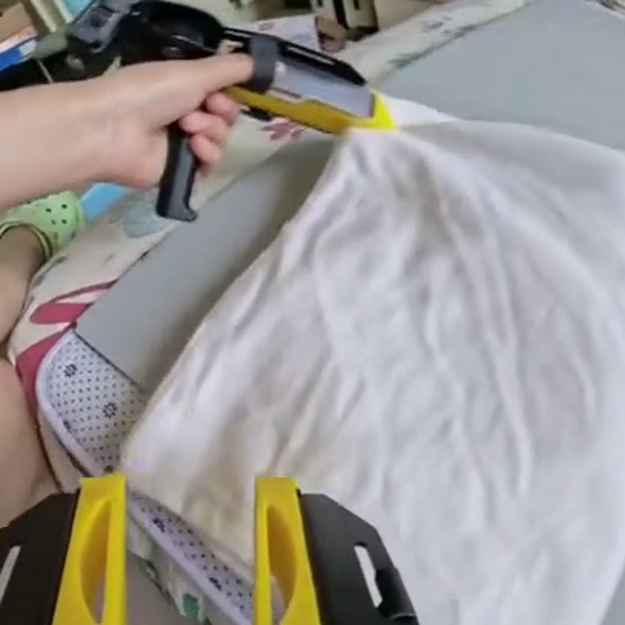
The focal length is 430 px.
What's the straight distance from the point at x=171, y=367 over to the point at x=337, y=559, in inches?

9.7 in.

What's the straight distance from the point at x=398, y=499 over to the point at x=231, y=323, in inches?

6.5 in.

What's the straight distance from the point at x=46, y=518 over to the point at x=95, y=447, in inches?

9.4 in.

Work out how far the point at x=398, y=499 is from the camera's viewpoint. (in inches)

8.7 in.

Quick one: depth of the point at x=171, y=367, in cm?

30.1 cm.

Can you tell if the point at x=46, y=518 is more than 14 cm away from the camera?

Nope.

